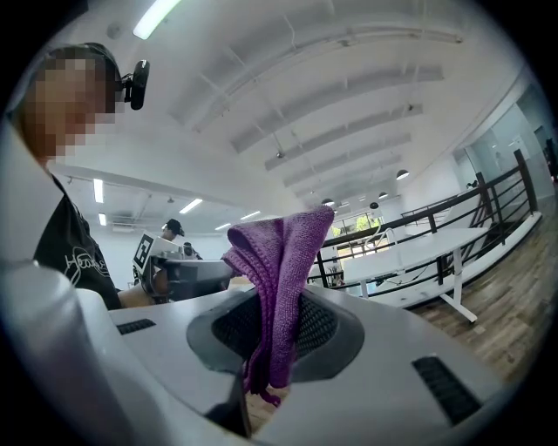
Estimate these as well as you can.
measured depth of the spot at pixel (285,192) (meters) ... 6.03
measured depth of the spot at pixel (250,98) (meters) ... 1.97
measured depth of the spot at pixel (218,168) (meters) ... 2.66
